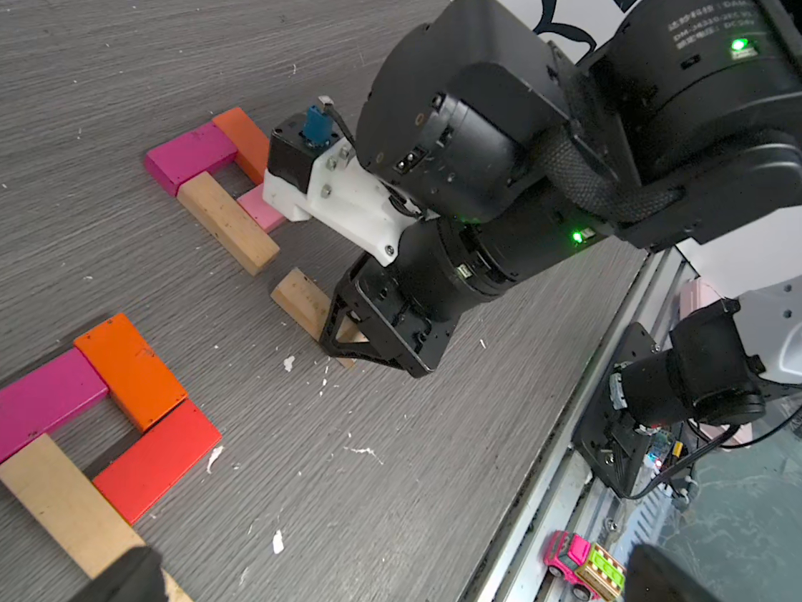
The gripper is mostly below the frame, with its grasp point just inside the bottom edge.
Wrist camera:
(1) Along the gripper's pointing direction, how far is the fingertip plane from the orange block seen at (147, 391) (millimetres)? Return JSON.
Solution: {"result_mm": 158}
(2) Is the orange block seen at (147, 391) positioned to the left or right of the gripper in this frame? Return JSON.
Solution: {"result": "left"}
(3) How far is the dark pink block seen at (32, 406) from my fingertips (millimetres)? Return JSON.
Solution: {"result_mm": 228}
